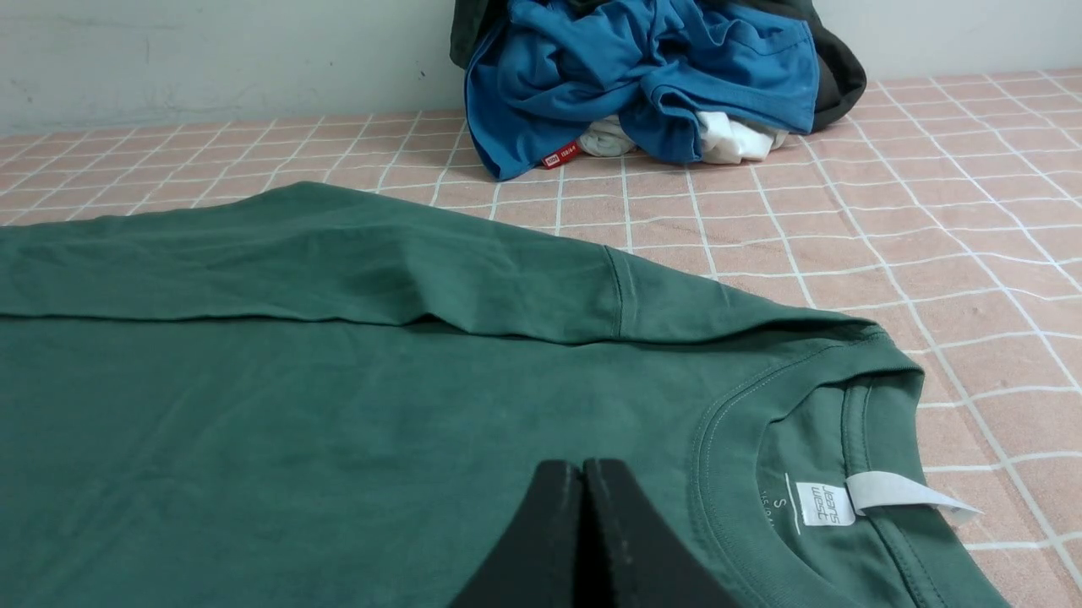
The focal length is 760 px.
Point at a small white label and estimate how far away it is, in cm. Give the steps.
Location: (824, 499)
Edges: (800, 504), (850, 504)
Size in the image = 850 - 800 = 50 px
Real size ≈ 1.9 cm
Depth = focal length × real size / size in the image = 760 × 1.9 / 50 = 28.9 cm
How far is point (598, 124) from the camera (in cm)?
59.9
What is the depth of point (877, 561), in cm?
28.2
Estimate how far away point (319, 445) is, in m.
0.356
